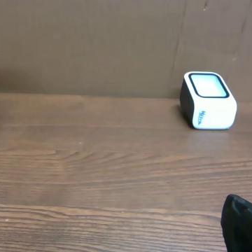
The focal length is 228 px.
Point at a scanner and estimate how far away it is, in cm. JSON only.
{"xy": [209, 101], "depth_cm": 45.8}
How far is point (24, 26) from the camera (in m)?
0.56
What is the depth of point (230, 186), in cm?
34.1
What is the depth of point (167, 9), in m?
0.52
